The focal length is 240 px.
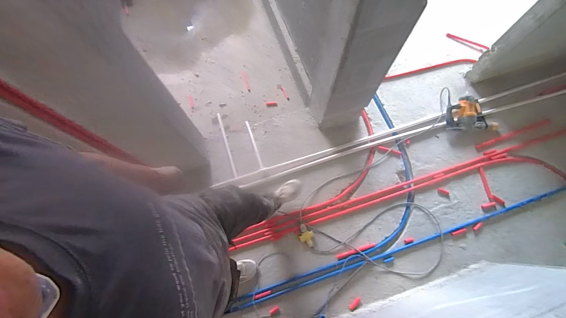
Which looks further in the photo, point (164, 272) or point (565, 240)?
point (565, 240)

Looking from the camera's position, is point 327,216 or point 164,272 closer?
point 164,272

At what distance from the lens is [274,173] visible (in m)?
1.594

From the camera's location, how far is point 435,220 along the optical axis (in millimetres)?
1490

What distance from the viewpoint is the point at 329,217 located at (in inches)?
59.70

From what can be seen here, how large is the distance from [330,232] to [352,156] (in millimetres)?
518

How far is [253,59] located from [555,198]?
2.462 meters

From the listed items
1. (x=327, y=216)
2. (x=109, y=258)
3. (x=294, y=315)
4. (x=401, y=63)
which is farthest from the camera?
(x=401, y=63)

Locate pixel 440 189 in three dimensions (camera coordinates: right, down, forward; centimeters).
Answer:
(99.9, 19.6, 155.6)

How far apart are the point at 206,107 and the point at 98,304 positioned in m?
2.135

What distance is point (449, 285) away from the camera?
4.123 feet

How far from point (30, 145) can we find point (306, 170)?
4.719 feet

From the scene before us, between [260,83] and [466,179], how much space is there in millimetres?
1738

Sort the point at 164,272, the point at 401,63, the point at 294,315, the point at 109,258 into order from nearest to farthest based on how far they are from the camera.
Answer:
the point at 109,258 < the point at 164,272 < the point at 294,315 < the point at 401,63

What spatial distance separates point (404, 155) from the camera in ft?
5.371

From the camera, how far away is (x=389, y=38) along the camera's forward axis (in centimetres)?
101.7

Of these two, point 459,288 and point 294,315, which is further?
point 294,315

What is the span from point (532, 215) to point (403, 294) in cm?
97.7

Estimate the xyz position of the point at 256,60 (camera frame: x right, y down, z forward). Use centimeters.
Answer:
(-25.1, -94.2, 233.3)

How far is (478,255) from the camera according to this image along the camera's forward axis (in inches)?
56.69

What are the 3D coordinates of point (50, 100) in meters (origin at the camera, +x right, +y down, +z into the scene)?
(-0.728, -0.183, 0.765)

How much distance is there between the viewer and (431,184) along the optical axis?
156.8 cm

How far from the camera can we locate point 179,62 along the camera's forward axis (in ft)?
7.598
